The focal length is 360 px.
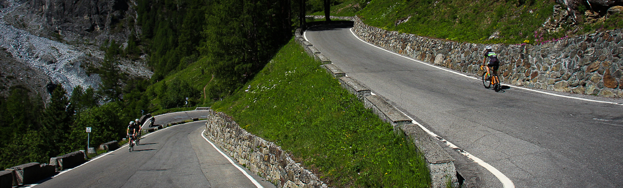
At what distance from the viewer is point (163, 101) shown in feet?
233

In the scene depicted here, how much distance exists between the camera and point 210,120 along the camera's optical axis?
25.2m

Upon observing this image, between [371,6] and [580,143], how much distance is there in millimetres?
34884

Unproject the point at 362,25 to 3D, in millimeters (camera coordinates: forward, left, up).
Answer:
(32067, -4540, 6097)

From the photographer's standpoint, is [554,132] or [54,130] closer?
[554,132]

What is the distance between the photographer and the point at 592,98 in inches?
388

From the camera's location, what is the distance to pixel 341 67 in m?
18.2

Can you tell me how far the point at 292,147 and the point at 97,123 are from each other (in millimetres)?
47830

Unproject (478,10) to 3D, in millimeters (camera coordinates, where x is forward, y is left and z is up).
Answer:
(19427, -9033, 4515)

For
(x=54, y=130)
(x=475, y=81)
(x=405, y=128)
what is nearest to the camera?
(x=405, y=128)

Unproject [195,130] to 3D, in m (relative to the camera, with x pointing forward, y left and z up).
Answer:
(35.36, 11.39, -3.63)

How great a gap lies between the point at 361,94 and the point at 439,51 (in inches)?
387

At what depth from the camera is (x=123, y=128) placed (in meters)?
55.8

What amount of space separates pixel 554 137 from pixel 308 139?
5.46 metres

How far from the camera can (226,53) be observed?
28.7 m

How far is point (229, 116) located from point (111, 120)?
40.8 m

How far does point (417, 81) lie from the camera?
46.7ft

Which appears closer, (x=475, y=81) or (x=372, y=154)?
(x=372, y=154)

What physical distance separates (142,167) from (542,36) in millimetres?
15658

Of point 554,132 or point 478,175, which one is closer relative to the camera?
point 478,175

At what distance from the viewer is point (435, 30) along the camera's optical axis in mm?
20736

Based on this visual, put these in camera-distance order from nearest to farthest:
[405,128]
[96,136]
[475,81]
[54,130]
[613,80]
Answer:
[405,128], [613,80], [475,81], [96,136], [54,130]

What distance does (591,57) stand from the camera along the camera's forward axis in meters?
10.6
